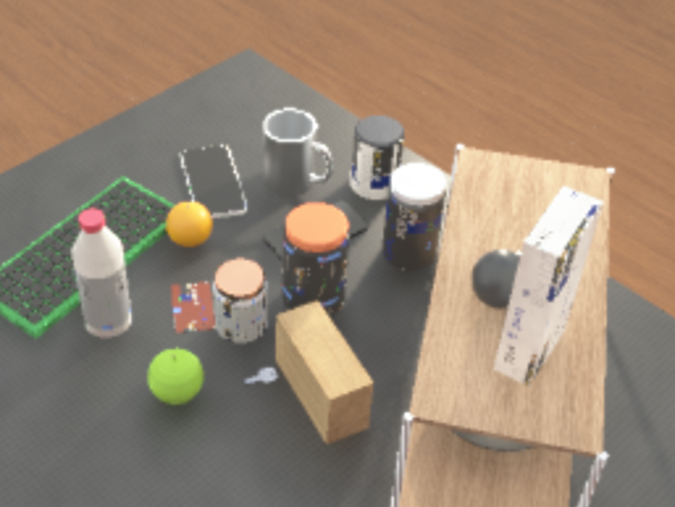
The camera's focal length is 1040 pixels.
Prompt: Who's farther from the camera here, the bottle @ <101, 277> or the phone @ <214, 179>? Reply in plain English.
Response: Of the bottle @ <101, 277> and the phone @ <214, 179>, the camera is farther from the phone.

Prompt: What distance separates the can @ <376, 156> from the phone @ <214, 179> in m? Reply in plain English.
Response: The estimated distance from the phone @ <214, 179> to the can @ <376, 156> is 0.26 m.

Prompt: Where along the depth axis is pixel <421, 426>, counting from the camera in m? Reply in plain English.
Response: From the viewpoint of this photo, pixel <421, 426> is 1.28 m away.

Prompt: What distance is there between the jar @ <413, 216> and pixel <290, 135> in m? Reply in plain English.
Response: The distance of the jar @ <413, 216> from pixel <290, 135> is about 0.29 m.

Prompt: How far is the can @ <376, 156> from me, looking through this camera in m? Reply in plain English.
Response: The camera sees the can @ <376, 156> at a depth of 1.51 m.

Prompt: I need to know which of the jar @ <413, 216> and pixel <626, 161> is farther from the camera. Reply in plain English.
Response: For the jar @ <413, 216> versus pixel <626, 161>, the deeper object is pixel <626, 161>.

